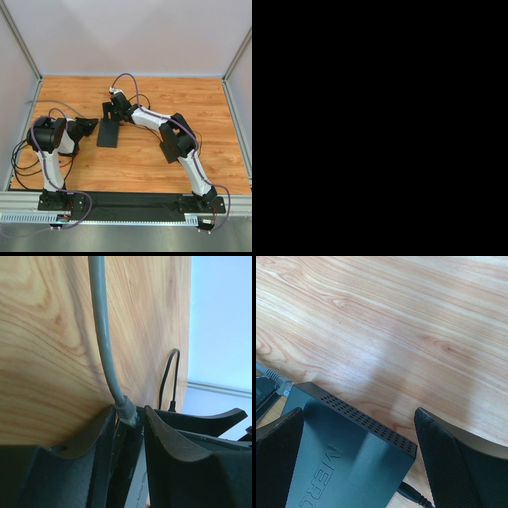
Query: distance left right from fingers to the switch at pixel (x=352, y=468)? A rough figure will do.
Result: 4 millimeters to the left
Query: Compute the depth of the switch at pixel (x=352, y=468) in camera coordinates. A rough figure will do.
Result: 141 millimeters
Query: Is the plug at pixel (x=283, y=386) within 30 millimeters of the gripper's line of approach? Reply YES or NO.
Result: NO
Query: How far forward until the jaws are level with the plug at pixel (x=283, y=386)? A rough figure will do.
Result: 25 millimeters
